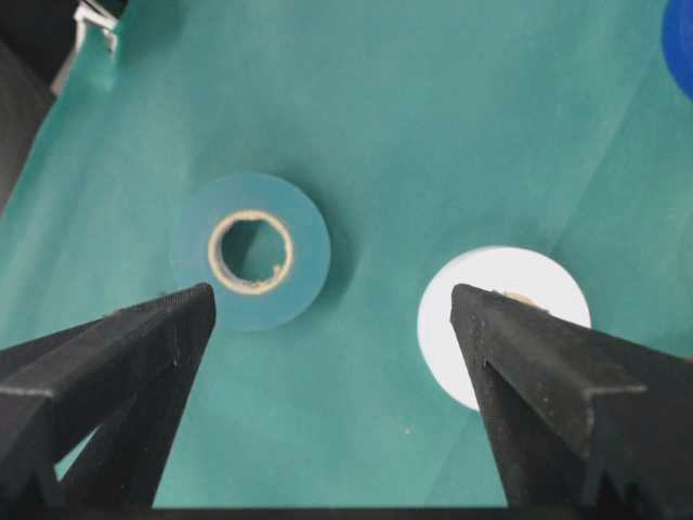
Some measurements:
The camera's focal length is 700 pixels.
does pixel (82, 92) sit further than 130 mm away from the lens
yes
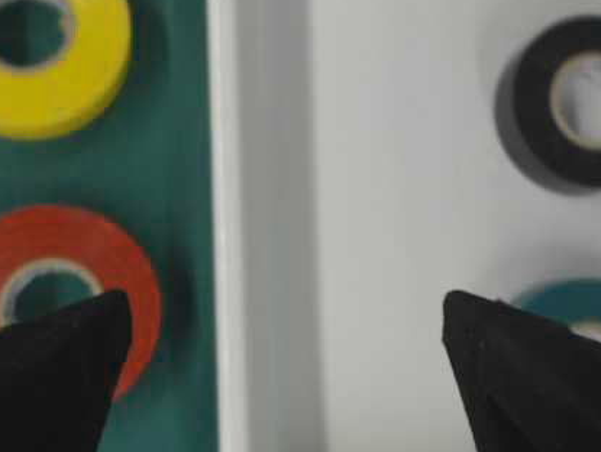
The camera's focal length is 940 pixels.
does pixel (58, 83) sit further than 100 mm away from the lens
yes
